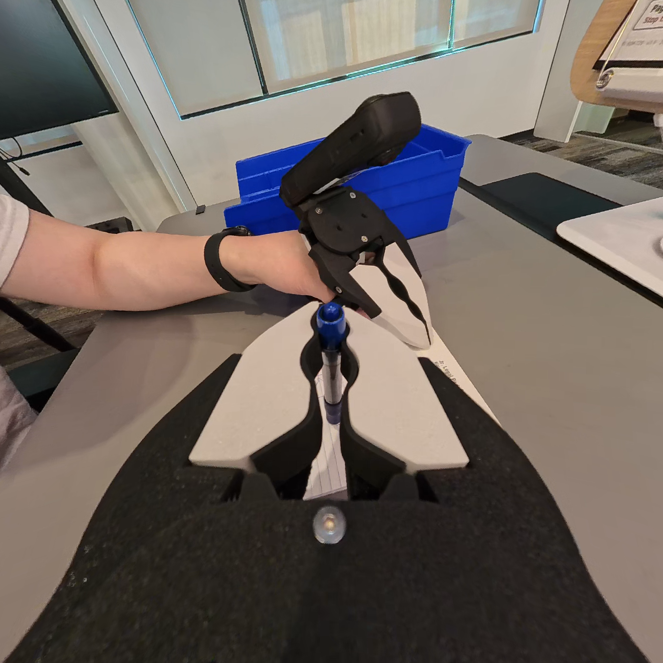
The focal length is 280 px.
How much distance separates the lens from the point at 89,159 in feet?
7.331

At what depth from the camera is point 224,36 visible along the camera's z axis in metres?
1.994

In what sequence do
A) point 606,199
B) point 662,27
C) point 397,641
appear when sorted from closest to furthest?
point 397,641 < point 662,27 < point 606,199

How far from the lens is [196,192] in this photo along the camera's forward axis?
2537mm

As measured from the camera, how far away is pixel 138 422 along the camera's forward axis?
0.249m

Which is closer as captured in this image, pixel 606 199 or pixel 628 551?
pixel 628 551

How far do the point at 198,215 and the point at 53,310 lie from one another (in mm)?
2198

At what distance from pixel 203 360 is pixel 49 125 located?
5.241 feet

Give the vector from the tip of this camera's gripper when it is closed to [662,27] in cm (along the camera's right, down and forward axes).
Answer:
(24.8, -21.7, 6.5)

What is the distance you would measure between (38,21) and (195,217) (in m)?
1.165

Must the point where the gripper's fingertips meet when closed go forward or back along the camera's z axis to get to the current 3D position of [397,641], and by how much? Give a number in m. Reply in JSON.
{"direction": "back", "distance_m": 0.105}

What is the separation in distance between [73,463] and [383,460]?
0.292 meters

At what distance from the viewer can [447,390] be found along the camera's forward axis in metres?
0.082

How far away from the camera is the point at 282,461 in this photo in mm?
67

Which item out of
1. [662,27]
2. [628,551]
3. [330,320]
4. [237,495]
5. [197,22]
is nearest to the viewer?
[237,495]

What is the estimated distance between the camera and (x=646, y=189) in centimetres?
35.9

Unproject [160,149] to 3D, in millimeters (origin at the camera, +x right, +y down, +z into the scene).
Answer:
(-1305, -1387, 2121)

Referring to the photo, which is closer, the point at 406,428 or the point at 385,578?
the point at 385,578

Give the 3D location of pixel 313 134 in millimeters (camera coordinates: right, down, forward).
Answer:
(-158, -1714, 2420)

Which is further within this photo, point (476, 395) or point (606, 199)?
point (606, 199)

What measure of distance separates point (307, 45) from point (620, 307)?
2883mm

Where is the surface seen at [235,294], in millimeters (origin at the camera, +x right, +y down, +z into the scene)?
(-125, -49, 364)

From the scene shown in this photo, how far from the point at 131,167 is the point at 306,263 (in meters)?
2.731

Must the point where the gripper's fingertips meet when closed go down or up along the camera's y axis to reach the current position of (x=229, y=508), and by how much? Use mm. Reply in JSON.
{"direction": "down", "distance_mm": 42}

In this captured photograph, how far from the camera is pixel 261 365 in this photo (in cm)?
8.9

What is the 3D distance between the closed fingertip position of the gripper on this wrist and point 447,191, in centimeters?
28.9

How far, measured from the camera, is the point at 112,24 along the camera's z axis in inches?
71.76
